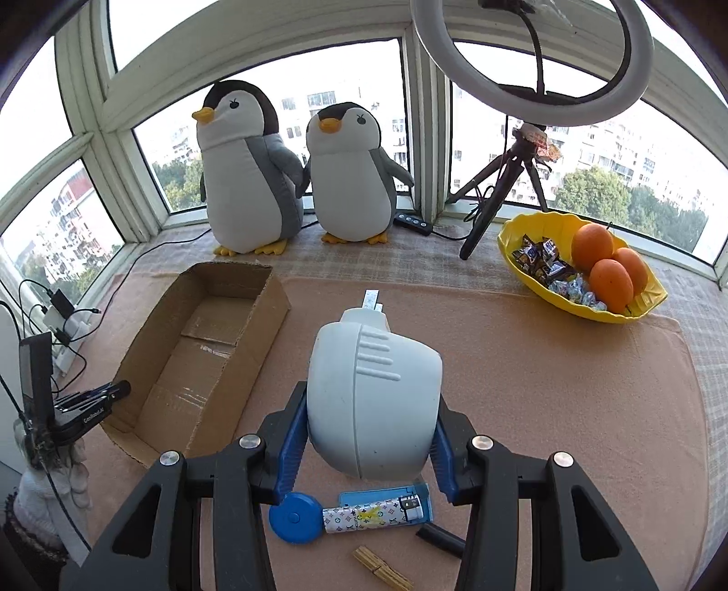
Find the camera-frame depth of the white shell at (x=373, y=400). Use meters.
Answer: Its depth is about 0.089 m.
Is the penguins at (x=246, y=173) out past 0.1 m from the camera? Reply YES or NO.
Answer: YES
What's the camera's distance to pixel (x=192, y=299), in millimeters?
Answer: That's 361 mm.
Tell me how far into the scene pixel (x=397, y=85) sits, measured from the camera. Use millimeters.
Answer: About 316 mm.
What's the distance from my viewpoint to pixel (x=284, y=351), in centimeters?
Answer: About 31.5 cm.
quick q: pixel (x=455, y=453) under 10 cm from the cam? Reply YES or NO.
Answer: YES
